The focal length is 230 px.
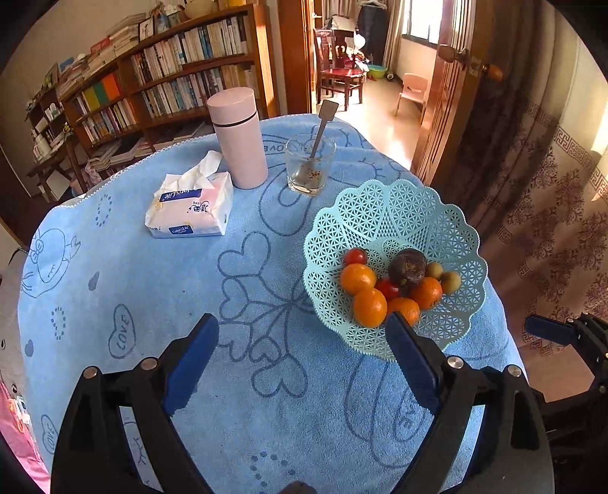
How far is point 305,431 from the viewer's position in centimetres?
18.8

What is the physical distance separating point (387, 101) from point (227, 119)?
292.6 cm

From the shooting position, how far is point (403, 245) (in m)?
0.29

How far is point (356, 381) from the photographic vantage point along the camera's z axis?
215 mm

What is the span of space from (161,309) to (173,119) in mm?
1230

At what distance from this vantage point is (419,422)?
0.591ft

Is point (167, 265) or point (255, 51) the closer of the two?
point (167, 265)

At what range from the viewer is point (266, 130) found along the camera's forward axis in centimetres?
41.7

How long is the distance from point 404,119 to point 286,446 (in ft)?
8.97

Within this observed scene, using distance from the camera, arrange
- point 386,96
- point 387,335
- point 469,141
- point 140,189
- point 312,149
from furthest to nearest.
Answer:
point 386,96 > point 469,141 > point 140,189 > point 312,149 > point 387,335

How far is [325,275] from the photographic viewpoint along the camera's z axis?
0.26 m

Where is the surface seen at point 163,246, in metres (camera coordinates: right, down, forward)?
(-0.208, -0.007, 0.307)

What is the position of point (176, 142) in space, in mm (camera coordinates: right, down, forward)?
(-721, -625, 1102)

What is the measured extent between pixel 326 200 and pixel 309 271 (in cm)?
13.9

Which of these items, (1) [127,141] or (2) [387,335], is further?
(1) [127,141]

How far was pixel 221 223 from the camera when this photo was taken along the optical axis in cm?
30.1

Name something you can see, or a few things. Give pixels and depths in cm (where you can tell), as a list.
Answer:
- pink flask [239,137]: 27.9 cm
- spoon [323,125]: 31.3 cm
- glass [310,165]
- tissue pack [189,207]: 28.3 cm

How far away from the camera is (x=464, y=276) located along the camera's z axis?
22.7cm
